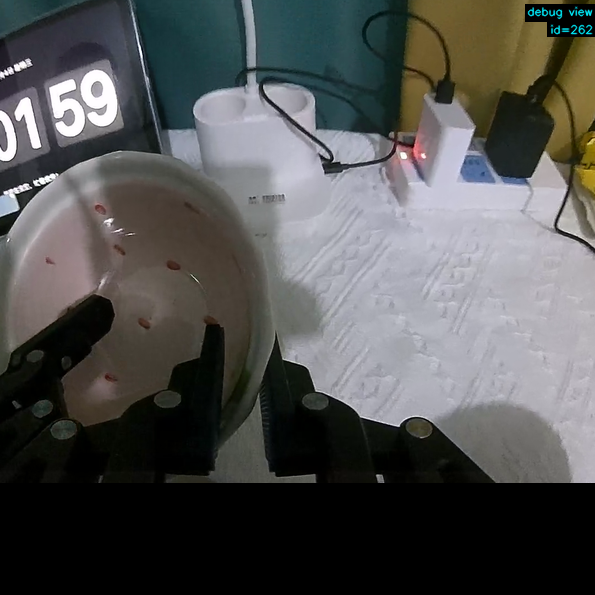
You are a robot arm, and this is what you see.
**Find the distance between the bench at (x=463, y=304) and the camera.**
~0.214 metres

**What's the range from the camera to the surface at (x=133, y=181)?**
~0.132 metres

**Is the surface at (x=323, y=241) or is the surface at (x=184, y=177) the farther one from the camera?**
The surface at (x=323, y=241)

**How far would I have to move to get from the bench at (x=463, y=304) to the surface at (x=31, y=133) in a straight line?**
~0.353 metres

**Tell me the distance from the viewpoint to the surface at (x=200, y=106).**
~0.229 metres

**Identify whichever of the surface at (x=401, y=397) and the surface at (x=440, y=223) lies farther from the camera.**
The surface at (x=440, y=223)

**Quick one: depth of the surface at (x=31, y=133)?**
~0.200 metres

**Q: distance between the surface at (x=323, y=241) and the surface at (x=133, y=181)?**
~0.145 metres

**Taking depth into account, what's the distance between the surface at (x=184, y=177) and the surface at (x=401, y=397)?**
~0.167 metres

